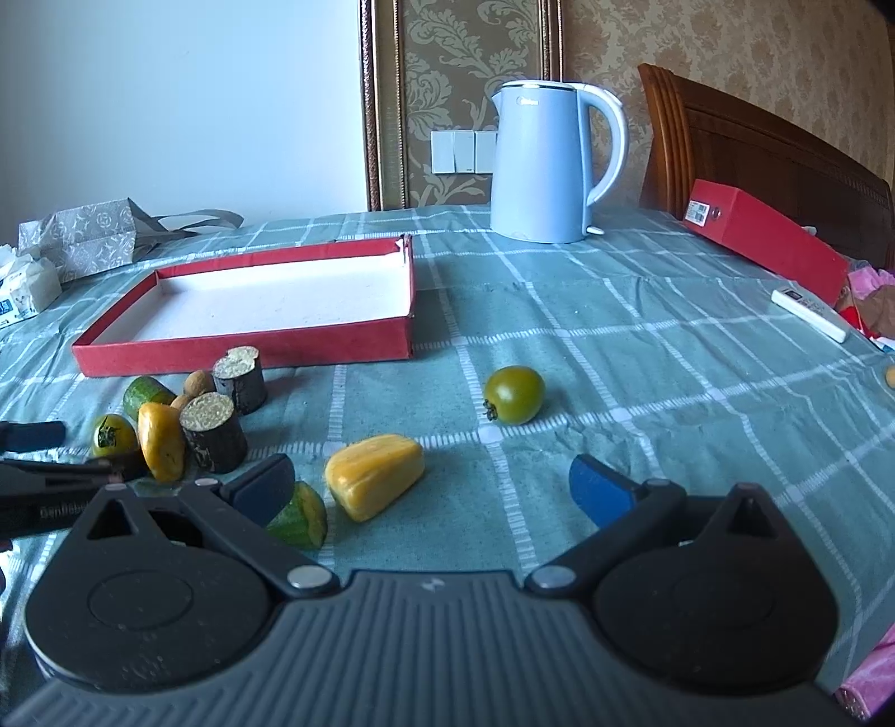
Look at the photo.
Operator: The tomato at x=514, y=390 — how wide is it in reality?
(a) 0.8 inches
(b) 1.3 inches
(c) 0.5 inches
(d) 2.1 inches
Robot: (b) 1.3 inches
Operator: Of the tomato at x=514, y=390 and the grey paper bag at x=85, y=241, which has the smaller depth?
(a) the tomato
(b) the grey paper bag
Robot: (a) the tomato
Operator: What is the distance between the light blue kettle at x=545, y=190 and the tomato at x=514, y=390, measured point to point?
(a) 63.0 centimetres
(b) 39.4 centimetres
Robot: (b) 39.4 centimetres
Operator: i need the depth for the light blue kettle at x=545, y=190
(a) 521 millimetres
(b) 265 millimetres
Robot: (a) 521 millimetres
